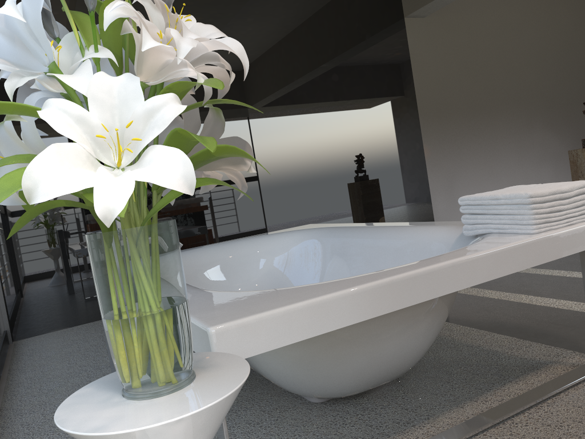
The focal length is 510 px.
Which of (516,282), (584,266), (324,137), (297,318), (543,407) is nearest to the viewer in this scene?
(297,318)

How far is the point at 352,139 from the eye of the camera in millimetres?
4932

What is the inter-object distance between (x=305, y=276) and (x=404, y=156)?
2.75 metres

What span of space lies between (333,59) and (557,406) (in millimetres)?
3957

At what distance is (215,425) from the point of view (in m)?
0.77

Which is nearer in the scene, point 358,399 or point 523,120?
point 358,399

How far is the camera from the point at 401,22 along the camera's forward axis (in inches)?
206

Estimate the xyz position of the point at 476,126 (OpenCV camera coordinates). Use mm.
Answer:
(2066, -984, 5681)

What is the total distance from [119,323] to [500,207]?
4.23ft

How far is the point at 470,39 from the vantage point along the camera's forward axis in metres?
5.67

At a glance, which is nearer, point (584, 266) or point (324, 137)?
point (584, 266)

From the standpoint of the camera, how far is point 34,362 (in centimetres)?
294

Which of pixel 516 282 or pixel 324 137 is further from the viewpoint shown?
pixel 324 137

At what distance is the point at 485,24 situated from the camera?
578cm

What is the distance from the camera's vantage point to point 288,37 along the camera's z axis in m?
4.65

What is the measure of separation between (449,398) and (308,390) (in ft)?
1.51

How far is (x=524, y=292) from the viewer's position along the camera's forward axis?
273cm

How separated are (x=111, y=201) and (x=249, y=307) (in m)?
0.63

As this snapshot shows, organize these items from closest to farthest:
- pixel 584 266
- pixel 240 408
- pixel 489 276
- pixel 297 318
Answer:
pixel 297 318 → pixel 489 276 → pixel 584 266 → pixel 240 408

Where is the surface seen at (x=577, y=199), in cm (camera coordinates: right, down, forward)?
(90, -5, 160)

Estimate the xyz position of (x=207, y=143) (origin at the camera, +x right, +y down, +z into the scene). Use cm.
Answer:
(-12, -10, 70)

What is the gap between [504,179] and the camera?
19.2 feet

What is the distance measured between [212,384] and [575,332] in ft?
5.91
